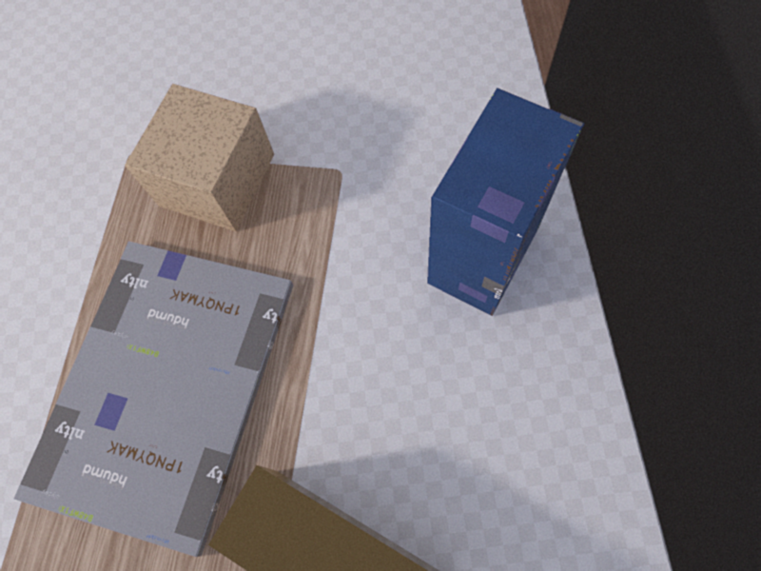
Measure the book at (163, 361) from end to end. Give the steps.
True span ≈ 23.0 cm
Edge pixels: (107, 528), (198, 258)
Apparent span = √((198 − 107)² + (528 − 258)²) = 285 px
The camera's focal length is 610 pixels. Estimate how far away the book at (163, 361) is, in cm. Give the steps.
Distance from the camera = focal length × true span / apparent span = 610 × 23.0 / 285 = 49.2 cm
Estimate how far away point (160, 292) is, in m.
0.539
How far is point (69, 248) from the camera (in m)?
0.573
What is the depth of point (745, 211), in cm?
77.4
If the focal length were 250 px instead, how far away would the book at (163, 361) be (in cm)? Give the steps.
Distance from the camera = focal length × true span / apparent span = 250 × 23.0 / 285 = 20.2 cm
